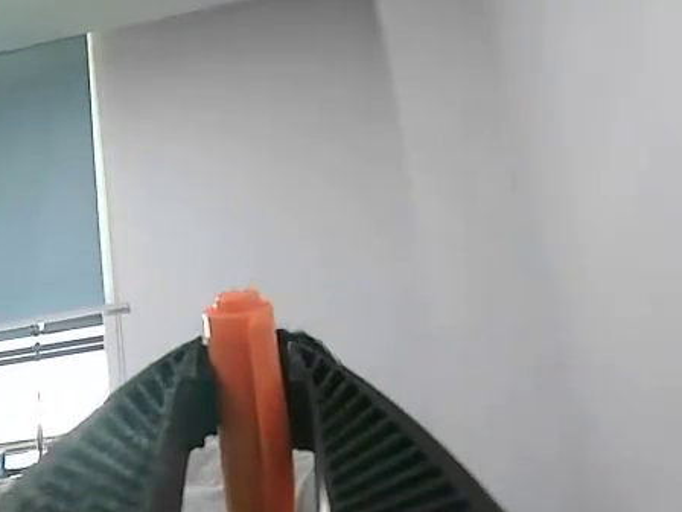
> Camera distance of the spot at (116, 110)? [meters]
2.042m or so.
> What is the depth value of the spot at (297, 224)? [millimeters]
Estimated at 1822mm.
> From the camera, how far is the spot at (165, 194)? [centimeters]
193.7cm, roughly.
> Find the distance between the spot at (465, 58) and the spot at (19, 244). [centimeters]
About 140.4cm, straight-line.
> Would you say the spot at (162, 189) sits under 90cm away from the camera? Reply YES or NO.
NO
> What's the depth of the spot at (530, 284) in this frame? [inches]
Approximately 62.5in.
